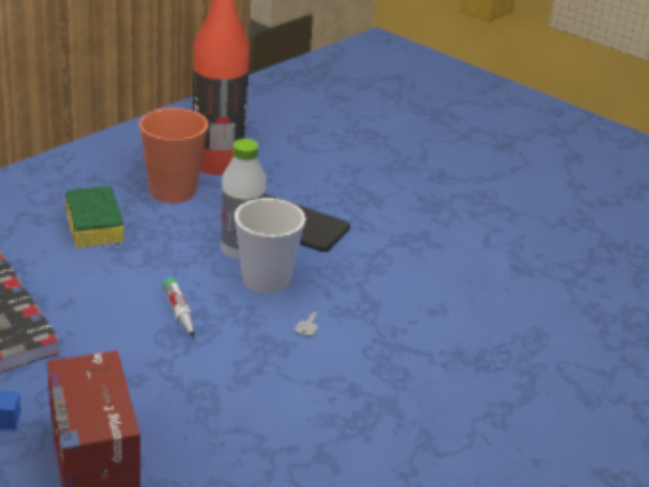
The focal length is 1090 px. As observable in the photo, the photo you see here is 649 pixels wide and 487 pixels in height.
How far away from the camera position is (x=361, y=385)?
3.884ft

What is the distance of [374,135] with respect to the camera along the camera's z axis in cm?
165.9

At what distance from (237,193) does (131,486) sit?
40.5 centimetres

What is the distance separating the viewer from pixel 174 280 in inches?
50.66

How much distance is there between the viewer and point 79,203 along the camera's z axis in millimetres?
1382

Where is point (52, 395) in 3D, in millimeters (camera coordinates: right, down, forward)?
(-254, 141, 1030)

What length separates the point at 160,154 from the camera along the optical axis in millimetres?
1405

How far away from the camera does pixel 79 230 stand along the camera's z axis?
4.389 ft

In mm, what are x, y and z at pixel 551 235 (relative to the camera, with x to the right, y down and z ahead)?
(302, -11, 1460)

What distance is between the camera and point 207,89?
145.5 centimetres

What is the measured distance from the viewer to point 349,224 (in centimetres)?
143.2

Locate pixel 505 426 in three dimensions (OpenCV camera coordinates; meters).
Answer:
(0.186, 0.186, 1.150)

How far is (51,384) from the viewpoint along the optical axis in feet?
3.42
